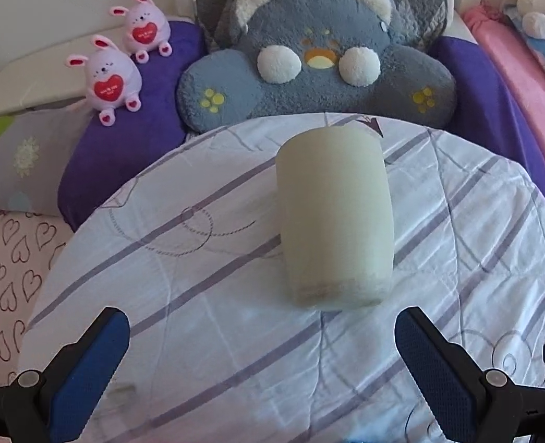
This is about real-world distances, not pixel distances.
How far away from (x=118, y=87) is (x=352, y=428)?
23.52 inches

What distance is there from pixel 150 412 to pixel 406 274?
20.9 centimetres

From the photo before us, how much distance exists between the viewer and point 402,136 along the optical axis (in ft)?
0.932

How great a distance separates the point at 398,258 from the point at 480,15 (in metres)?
0.977

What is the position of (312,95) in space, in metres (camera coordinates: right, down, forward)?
(0.092, -0.284, 0.686)

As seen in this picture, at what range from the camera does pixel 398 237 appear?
235 mm

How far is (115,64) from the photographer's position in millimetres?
475

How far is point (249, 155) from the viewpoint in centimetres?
27.9

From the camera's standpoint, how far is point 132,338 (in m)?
0.209

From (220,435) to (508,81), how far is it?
86.5 cm

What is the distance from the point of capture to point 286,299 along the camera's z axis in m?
0.219

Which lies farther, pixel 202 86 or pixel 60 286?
pixel 202 86

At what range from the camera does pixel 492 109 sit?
0.499 metres

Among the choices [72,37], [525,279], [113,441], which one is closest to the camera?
[113,441]

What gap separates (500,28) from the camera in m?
0.670

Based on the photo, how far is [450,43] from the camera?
2.012 ft

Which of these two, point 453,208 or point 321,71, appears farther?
point 321,71

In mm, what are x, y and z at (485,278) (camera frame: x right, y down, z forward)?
(170, 46, 212)

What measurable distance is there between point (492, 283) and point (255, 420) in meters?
0.204

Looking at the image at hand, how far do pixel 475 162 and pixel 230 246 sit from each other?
0.800 feet

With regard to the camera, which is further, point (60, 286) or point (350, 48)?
point (350, 48)

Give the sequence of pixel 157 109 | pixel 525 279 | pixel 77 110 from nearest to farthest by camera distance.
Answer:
pixel 525 279, pixel 157 109, pixel 77 110

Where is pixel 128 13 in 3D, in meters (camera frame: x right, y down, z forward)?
(-0.314, -0.460, 0.550)
